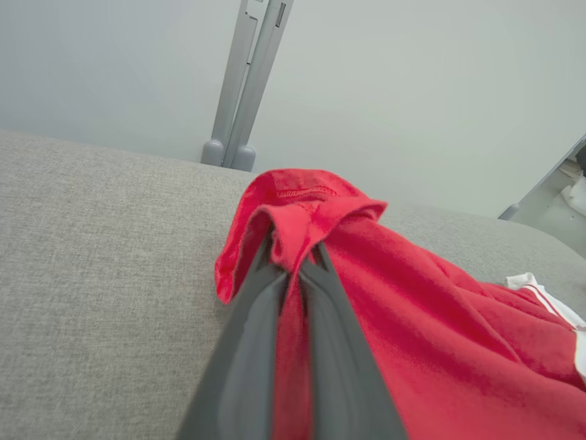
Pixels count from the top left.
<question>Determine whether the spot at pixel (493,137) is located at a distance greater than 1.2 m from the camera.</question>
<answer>No.</answer>
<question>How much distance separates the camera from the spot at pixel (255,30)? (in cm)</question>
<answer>47.0 cm.</answer>
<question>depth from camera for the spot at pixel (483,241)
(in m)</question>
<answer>0.378 m.</answer>
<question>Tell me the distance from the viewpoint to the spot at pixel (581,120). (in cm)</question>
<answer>82.0 cm.</answer>
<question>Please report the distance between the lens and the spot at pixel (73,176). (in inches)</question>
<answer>8.1 in.</answer>
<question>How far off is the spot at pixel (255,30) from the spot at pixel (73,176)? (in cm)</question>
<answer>39.5 cm.</answer>
